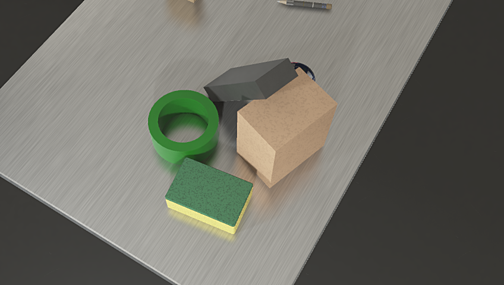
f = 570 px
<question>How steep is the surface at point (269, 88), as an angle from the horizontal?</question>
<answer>approx. 36°</answer>
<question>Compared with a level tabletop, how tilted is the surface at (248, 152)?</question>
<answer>approx. 90°</answer>
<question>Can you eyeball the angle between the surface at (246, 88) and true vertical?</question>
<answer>approx. 0°</answer>
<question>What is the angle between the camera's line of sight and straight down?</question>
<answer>approx. 27°</answer>
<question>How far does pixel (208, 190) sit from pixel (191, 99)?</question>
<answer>approx. 15.0 cm</answer>
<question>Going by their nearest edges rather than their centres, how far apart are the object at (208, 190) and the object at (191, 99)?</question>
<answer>approx. 0.5 cm</answer>
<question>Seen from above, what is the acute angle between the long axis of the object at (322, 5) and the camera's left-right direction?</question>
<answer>approx. 6°</answer>
